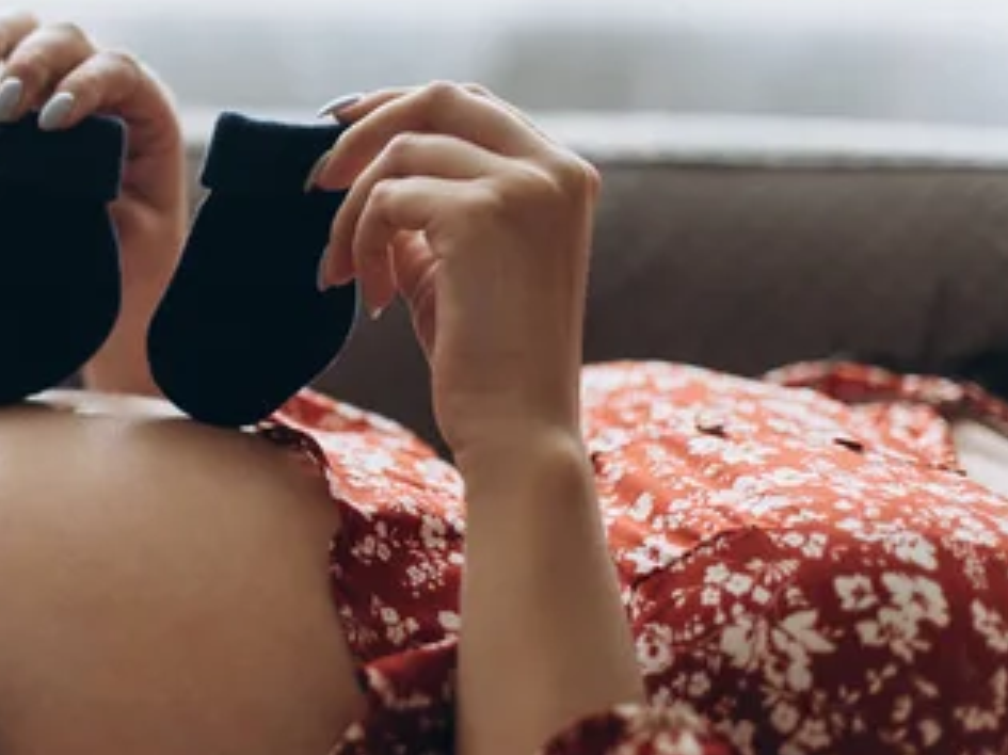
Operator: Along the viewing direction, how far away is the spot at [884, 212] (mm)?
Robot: 1195mm
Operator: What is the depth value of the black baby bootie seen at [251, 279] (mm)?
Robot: 958mm
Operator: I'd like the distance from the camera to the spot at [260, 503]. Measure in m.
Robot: 0.94m
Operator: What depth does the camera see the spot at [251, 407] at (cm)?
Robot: 97cm
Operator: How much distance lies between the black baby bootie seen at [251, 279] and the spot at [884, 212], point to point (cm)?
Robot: 36cm
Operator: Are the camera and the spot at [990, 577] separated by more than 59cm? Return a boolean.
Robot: True
